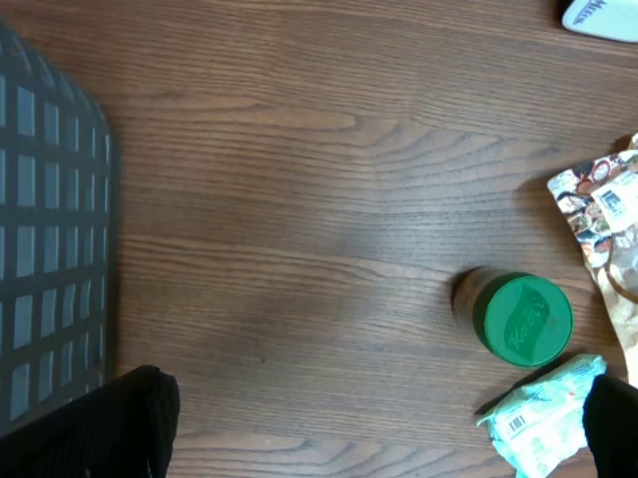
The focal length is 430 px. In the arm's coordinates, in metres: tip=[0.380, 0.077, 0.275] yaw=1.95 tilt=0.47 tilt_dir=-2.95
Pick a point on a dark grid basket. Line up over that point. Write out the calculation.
Dark grid basket: pixel (35, 157)
Spot straight below the gripper: (345, 280)
Gap right in the picture ≈ -0.165 m
Gap up in the picture ≈ 0.074 m
Picture right, in the arm's axes = (cos(yaw), sin(yaw)) = (cos(1.95), sin(1.95)) = (-0.370, 0.929)
Picture up, in the arm's axes = (-sin(yaw), cos(yaw)) = (-0.929, -0.370)
Move = gap right * picture right + gap up * picture up = -0.165 * (-0.370, 0.929) + 0.074 * (-0.929, -0.370) = (-0.008, -0.181) m
New position = tip + move = (0.380, 0.077) + (-0.008, -0.181) = (0.372, -0.104) m
Distance to move = sqrt((-0.008)^2 + (-0.181)^2) = 0.181 m
Lined up to begin with (within 0.02 m)? 0.181 >= 0.02, so no
